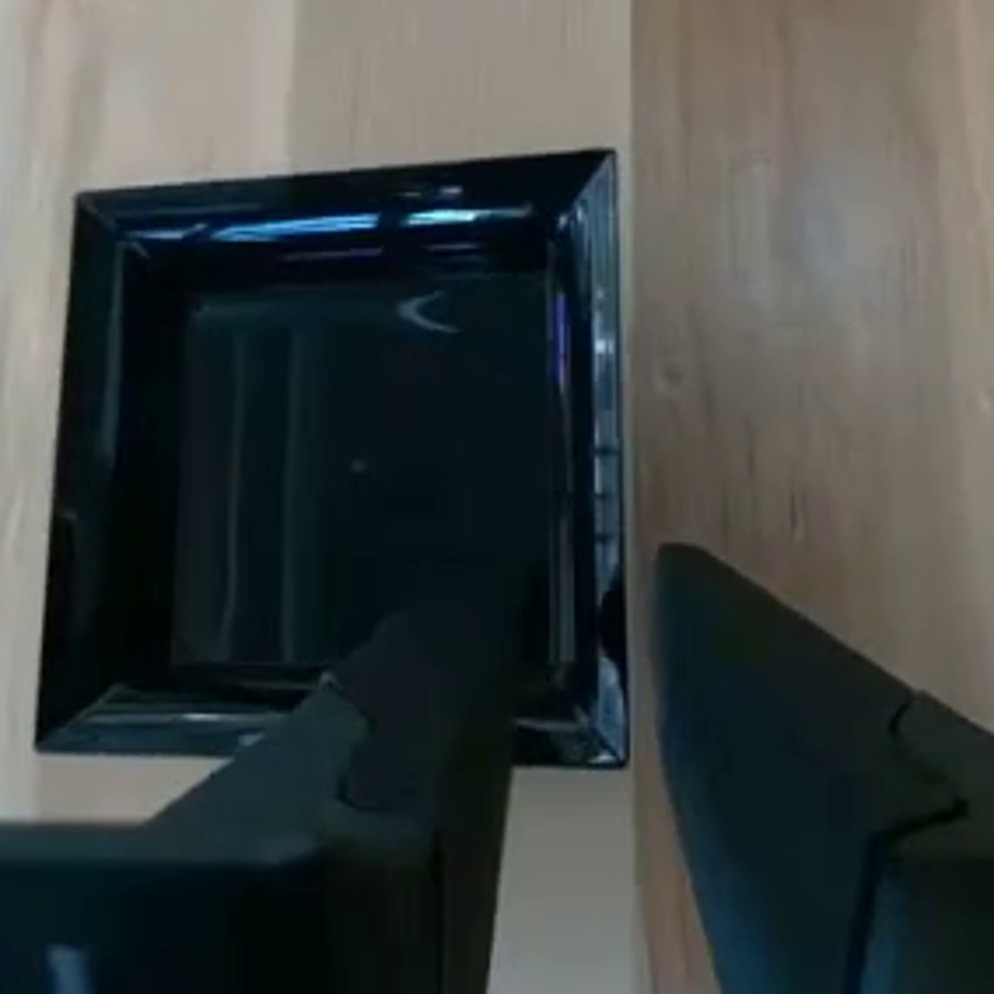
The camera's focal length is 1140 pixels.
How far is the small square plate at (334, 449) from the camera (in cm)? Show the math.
True span ≈ 5.6 cm
Opposite edges: (57, 460), (621, 460)
Apparent span = 621 - 57 = 564 px
Distance from the camera = focal length · true span / apparent span = 1140 · 5.6 / 564 = 11.3 cm
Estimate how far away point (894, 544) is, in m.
0.11
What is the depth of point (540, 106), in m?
0.13
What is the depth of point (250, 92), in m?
0.13
